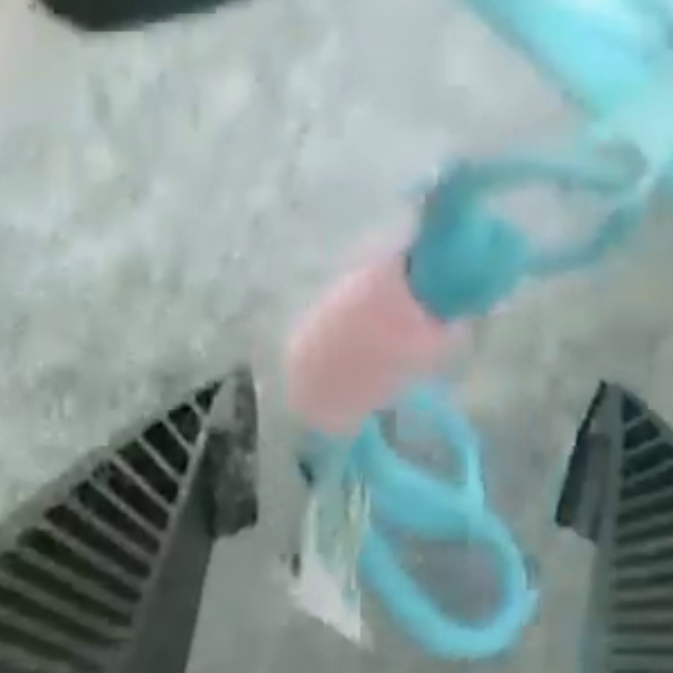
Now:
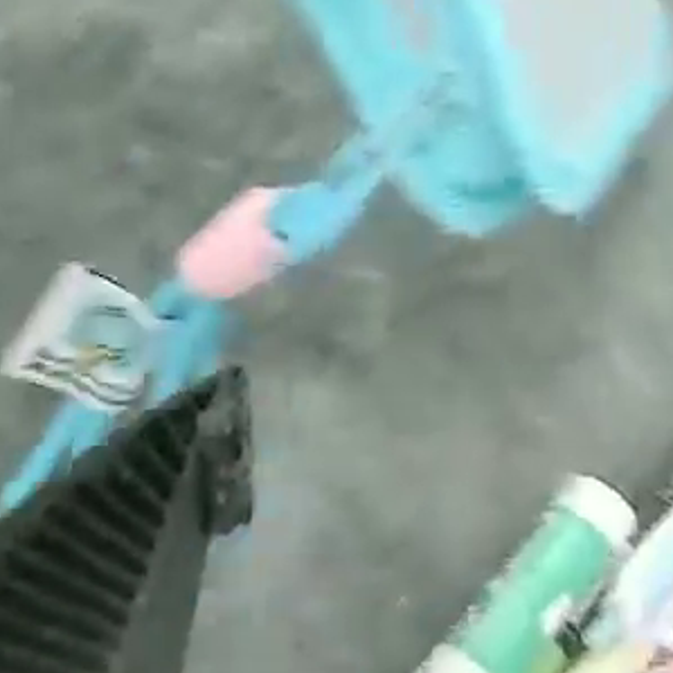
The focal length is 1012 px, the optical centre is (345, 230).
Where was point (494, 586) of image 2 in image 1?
out of view
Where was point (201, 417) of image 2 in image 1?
on the gripper
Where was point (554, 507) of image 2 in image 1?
out of view
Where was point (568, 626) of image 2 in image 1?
out of view
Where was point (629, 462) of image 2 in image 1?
out of view
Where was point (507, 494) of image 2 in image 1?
out of view
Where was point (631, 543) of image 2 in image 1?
out of view
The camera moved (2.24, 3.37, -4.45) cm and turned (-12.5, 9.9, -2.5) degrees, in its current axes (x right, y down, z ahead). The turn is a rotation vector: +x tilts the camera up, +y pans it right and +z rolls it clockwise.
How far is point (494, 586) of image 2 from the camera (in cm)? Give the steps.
In image 1: out of view, so can't triangulate
Estimated depth ~ 25.7 cm
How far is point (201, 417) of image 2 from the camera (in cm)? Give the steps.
In image 1: it moves with the camera, so can't triangulate
Estimated depth ~ 11.7 cm
